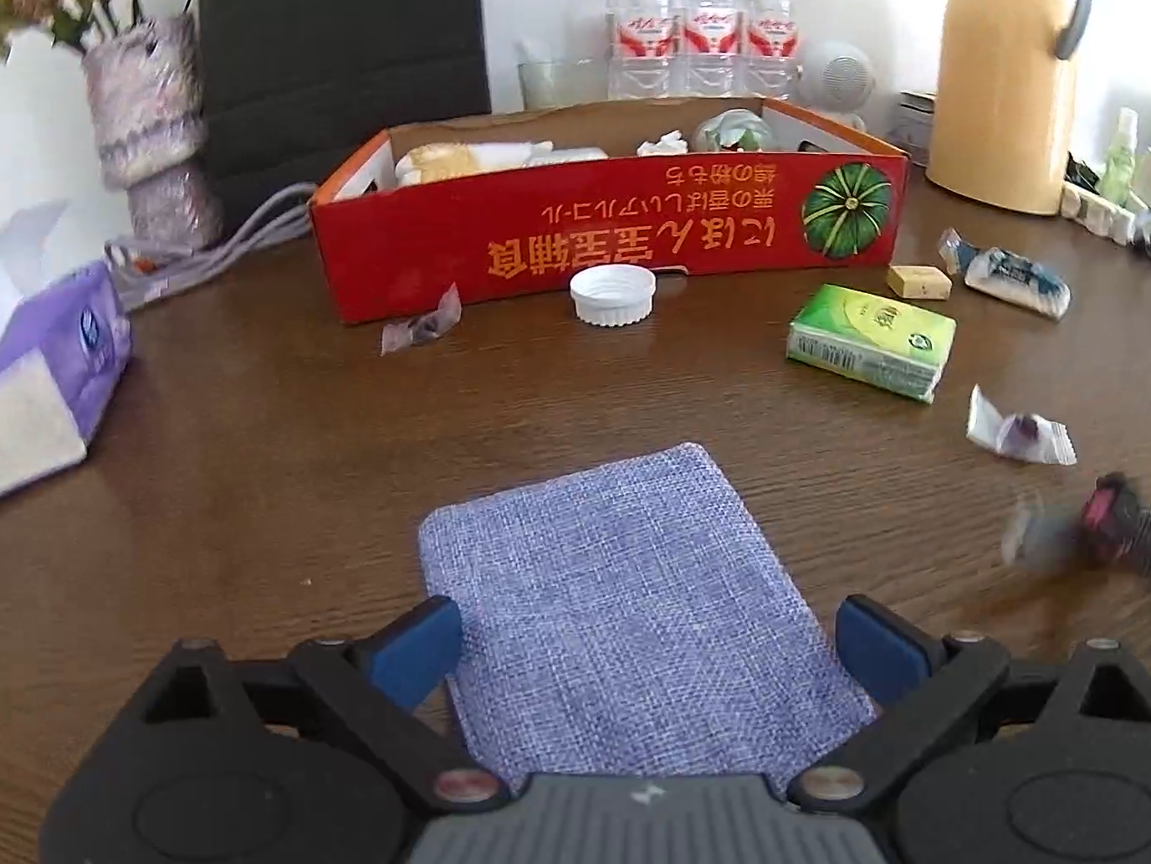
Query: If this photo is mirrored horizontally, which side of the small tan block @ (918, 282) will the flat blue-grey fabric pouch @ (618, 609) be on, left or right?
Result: Right.
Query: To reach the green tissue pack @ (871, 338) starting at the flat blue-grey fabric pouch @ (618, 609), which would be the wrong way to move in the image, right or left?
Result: Left.
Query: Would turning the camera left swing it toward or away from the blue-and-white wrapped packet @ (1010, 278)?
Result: Away from.
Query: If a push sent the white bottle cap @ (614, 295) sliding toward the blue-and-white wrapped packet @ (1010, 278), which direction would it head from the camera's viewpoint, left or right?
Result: Right.
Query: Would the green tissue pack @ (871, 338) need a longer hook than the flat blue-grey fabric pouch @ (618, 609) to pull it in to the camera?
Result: Yes.
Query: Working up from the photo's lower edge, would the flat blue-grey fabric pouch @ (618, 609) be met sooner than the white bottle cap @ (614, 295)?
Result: Yes.
